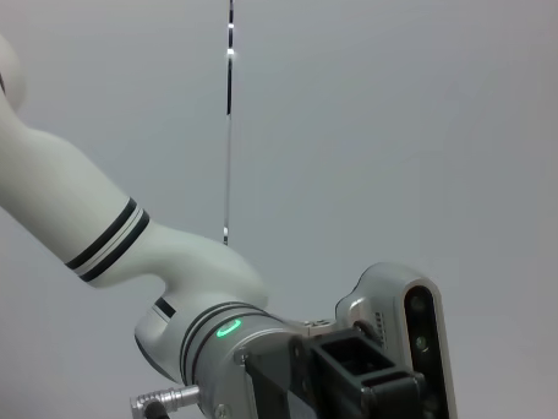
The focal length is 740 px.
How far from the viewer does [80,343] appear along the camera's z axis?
2.636 ft

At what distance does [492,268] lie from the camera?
861 millimetres

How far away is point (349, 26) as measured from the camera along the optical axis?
834mm

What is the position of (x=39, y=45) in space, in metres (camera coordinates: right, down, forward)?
(-0.258, -0.176, 0.799)

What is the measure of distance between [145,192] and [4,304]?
0.621 ft

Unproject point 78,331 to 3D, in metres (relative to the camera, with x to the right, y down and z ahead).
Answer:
(-0.216, 0.132, 0.803)

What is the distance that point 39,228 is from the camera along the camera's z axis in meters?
0.448

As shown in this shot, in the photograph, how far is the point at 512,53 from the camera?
2.798 ft

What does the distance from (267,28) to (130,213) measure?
1.392ft

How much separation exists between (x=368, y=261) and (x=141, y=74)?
330mm

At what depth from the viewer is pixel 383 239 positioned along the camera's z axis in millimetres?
848

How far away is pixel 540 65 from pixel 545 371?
353 mm

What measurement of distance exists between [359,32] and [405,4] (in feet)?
0.203

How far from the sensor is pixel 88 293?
802mm

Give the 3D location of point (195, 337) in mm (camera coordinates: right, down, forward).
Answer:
(-49, 74, 430)

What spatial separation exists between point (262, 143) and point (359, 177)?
4.58 inches

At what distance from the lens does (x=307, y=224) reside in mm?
839

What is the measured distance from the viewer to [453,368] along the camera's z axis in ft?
2.831
